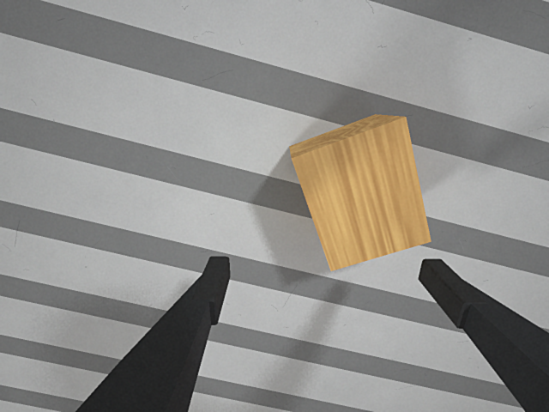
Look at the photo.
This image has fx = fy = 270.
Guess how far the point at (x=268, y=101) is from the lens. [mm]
123 millimetres

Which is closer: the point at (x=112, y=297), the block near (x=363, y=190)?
the block near (x=363, y=190)

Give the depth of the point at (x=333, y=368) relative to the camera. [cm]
17.7 centimetres

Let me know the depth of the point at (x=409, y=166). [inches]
3.9 inches

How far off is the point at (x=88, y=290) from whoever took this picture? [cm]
16.1 centimetres

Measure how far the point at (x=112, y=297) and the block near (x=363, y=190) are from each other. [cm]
15.5 centimetres

